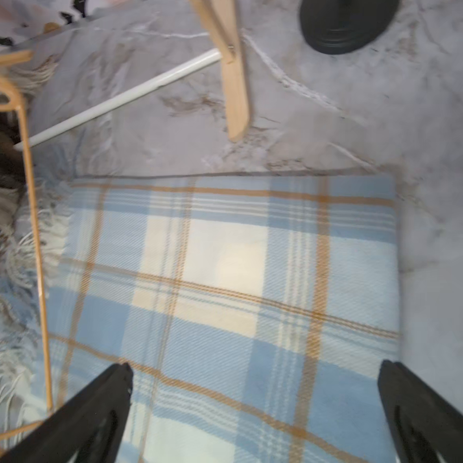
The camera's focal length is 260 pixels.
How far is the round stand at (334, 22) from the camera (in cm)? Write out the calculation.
Actual size ≈ 9.5 cm
Endpoints: (300, 22), (389, 22)
Apparent size = 389 − 300 = 89 px
Distance = focal length × actual size ÷ apparent size = 260 × 9.5 ÷ 89 = 27.8 cm
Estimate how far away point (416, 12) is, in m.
0.274
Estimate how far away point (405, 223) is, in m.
0.245
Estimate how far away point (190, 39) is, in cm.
38.6
